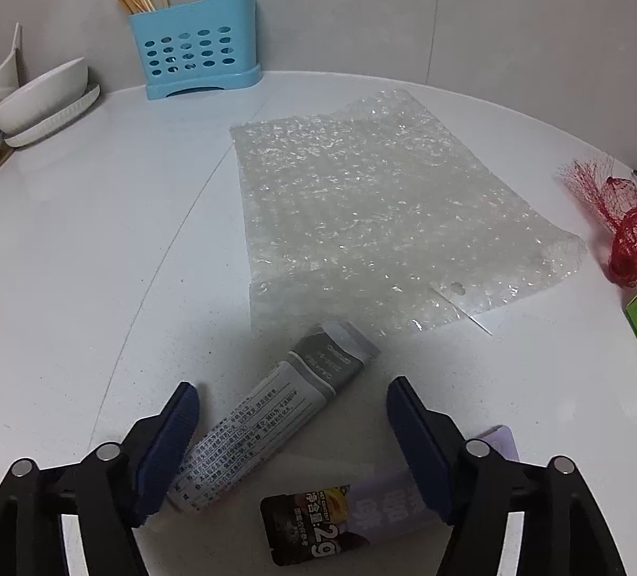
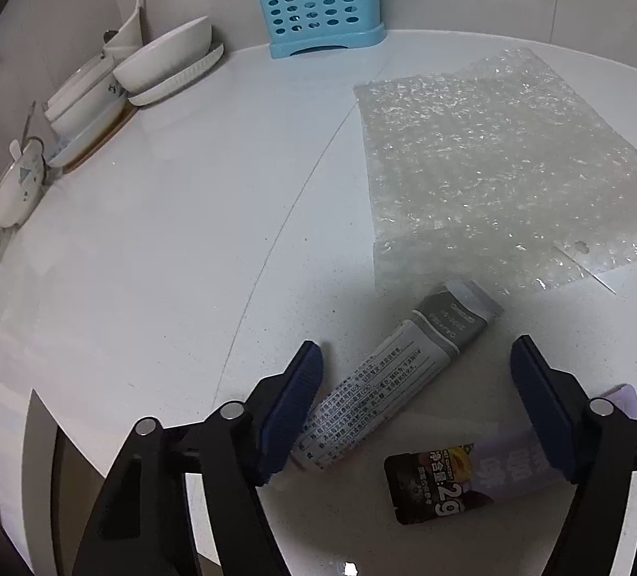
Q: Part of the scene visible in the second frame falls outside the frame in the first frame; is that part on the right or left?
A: Left
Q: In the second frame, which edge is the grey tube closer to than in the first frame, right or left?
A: Right
